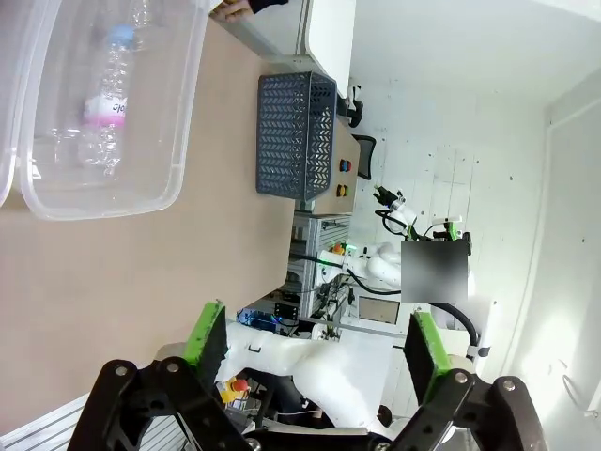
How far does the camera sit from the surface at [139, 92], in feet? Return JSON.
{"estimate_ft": 1.4}

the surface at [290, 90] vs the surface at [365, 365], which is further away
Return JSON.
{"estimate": "surface at [365, 365]"}

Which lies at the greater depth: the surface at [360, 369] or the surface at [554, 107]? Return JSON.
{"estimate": "surface at [554, 107]"}

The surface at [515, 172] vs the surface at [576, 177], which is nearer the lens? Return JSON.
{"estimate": "surface at [576, 177]"}

